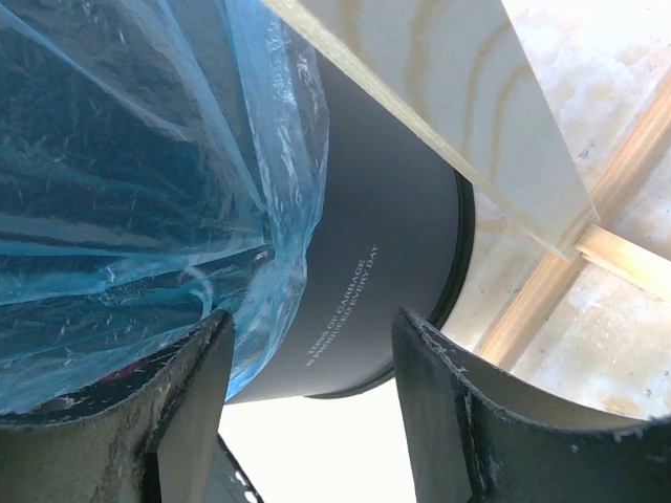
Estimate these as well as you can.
### How far away from the viewer does the hanging bag at 68,210 sit in inches? No need to be exact.
Roughly 5in from the viewpoint.

### whether point 619,395 is farther from the viewer than point 442,64
True or false?
True.

### whether point 406,72 is farther from the viewer than point 193,458
True or false?
False.

